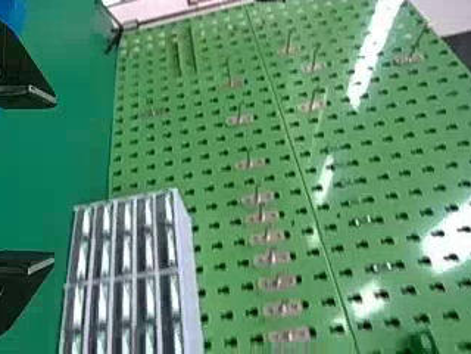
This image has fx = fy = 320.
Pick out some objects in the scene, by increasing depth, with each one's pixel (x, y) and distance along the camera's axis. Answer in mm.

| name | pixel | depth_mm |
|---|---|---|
| metal pegboard hook | [314, 103] | 871 |
| metal pegboard hook | [412, 56] | 888 |
| metal pegboard hook | [240, 118] | 891 |
| metal pegboard hook | [314, 65] | 945 |
| metal pegboard hook | [230, 81] | 980 |
| metal pegboard hook | [289, 49] | 1005 |

